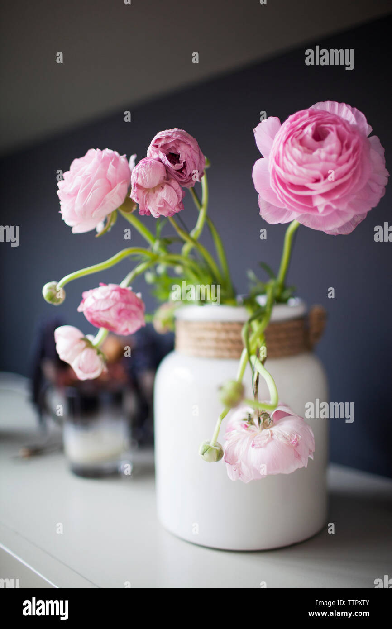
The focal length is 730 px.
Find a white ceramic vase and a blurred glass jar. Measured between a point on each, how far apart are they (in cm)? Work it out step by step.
White ceramic vase: pixel (209, 483), depth ~ 59.0 cm
Blurred glass jar: pixel (97, 432), depth ~ 76.1 cm
Gap across the image ~ 11.5 cm
Depth gap = 76.1 - 59.0 = 17.1 cm
Total distance = sqrt(gap across the image**2 + depth gap**2) = sqrt(11.5**2 + 17.1**2) = 20.6 cm
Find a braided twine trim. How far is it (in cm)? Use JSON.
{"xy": [233, 341], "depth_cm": 60.1}
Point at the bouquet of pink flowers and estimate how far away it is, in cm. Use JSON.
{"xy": [288, 189], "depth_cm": 43.8}
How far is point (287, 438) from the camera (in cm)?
45.5
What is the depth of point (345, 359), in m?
0.781
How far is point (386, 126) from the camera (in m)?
0.705
